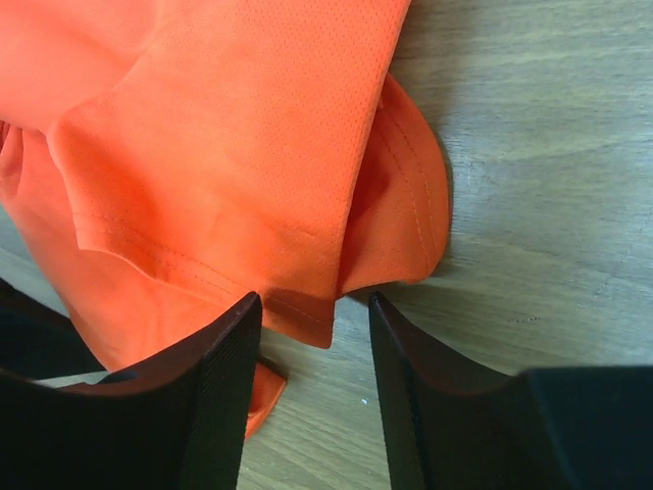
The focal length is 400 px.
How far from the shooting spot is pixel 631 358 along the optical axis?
123 mm

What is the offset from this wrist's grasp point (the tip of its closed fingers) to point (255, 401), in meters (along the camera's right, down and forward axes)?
(-0.028, 0.052, 0.037)

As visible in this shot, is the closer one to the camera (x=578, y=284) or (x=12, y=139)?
(x=578, y=284)

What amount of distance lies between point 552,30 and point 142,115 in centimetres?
14.7

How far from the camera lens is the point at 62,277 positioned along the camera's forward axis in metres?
0.207

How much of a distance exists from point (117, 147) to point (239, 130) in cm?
6.4

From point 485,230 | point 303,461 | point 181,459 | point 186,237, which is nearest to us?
point 181,459

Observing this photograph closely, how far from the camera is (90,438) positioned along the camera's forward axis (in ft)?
0.165

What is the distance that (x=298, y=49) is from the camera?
0.118m

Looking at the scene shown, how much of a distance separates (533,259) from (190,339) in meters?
0.110

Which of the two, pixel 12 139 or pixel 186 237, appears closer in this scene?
pixel 186 237

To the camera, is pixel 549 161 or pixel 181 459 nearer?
pixel 181 459

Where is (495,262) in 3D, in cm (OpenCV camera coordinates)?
(5.8, 0.5, 13.9)

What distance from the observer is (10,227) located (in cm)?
31.1

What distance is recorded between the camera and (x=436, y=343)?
3.72 inches

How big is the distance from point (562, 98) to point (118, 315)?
0.205 meters

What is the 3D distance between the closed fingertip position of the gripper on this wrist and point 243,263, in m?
0.029

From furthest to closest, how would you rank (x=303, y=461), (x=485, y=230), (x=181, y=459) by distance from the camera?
1. (x=303, y=461)
2. (x=485, y=230)
3. (x=181, y=459)

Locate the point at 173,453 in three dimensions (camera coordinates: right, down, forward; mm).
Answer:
(-27, 36, 68)

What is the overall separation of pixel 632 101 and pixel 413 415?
110 millimetres

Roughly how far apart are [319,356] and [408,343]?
0.095 metres

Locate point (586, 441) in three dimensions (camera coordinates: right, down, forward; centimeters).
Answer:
(1.9, 1.5, 3.0)

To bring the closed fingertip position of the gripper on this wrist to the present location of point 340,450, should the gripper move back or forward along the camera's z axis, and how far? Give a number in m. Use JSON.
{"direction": "forward", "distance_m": 0.036}

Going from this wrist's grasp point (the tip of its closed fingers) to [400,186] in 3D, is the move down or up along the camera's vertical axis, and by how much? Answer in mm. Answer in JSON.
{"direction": "up", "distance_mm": 40}

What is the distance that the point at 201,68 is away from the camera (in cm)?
13.9

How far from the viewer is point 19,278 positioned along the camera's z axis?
0.317m

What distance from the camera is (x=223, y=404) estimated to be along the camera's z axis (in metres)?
0.097
